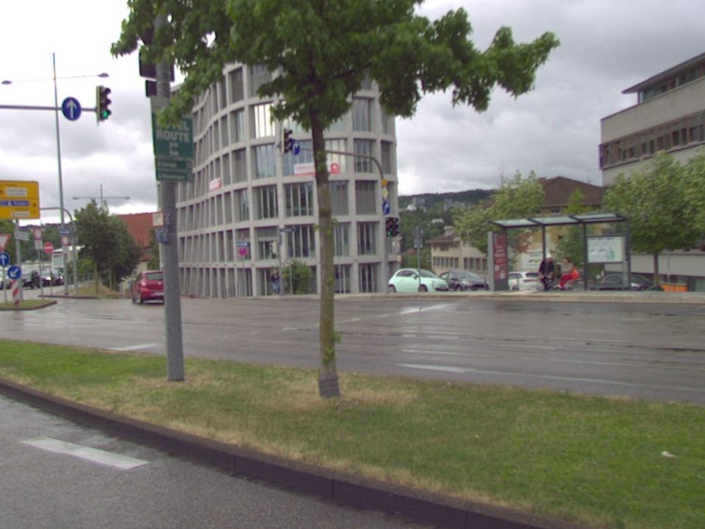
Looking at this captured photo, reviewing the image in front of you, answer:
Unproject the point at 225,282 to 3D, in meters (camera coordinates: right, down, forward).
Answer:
(-12.90, 1.83, 72.89)

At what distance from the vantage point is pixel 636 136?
55.7m

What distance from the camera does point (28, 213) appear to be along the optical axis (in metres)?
31.4

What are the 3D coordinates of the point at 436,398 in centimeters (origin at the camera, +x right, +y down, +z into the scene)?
(89, 143, 832)

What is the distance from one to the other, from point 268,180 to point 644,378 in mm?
56819

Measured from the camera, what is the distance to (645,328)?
61.0 feet

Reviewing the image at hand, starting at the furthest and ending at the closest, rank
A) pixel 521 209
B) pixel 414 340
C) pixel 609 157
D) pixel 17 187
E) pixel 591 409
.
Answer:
pixel 609 157
pixel 521 209
pixel 17 187
pixel 414 340
pixel 591 409

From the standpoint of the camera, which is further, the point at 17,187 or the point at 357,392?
the point at 17,187

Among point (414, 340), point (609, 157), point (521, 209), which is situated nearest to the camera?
point (414, 340)

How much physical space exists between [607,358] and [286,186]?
5376cm

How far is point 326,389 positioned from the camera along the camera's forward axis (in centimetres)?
778

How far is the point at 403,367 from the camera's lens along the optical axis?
1181 cm

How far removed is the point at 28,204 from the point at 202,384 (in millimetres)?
25958

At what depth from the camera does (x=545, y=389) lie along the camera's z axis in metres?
9.15

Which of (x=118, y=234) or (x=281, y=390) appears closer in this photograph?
(x=281, y=390)

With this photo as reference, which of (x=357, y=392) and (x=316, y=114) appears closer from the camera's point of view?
(x=316, y=114)

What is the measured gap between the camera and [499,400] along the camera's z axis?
8230 millimetres

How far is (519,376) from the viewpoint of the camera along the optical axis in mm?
10928

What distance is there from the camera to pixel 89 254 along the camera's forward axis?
155 feet

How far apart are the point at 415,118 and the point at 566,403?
11.9 ft

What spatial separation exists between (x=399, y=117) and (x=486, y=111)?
110cm

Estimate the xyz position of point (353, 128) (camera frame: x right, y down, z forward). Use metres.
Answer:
(-0.05, -11.80, 66.35)

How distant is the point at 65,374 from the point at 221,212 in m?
64.3
